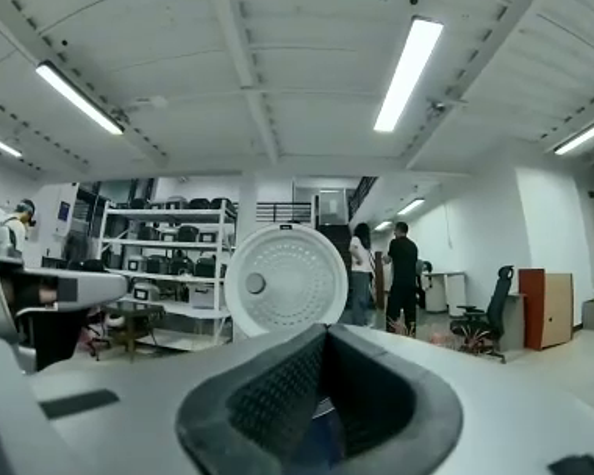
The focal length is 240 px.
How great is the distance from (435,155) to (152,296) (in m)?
4.592

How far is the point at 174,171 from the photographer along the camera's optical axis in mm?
3593

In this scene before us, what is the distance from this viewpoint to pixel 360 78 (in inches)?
74.00

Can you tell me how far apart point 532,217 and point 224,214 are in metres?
4.004

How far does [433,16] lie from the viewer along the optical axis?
43.15 inches

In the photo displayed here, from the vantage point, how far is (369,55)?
5.207ft

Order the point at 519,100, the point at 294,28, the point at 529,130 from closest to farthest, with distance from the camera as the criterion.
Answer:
the point at 294,28 → the point at 519,100 → the point at 529,130

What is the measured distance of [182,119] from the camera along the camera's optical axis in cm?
262.9

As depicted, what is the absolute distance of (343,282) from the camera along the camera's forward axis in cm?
48.6

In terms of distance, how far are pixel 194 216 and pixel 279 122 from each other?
65.15 inches

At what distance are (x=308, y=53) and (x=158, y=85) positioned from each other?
5.219 feet

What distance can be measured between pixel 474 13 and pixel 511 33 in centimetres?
31.8

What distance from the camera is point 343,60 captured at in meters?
1.681

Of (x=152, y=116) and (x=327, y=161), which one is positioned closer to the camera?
(x=152, y=116)

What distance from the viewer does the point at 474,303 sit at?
3.152m

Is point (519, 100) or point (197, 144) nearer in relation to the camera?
point (519, 100)

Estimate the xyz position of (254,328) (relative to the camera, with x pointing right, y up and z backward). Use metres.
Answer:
(-0.094, -0.195, -0.496)

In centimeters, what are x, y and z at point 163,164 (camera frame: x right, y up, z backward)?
(-223.9, 114.8, -359.7)

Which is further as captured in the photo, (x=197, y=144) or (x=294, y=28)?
(x=197, y=144)

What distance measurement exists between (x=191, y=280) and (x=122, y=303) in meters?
1.101

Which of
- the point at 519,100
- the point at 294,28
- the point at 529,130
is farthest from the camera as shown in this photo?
the point at 529,130

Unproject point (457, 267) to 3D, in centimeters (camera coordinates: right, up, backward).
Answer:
(282.7, -60.7, -363.7)

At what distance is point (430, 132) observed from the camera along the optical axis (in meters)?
2.354
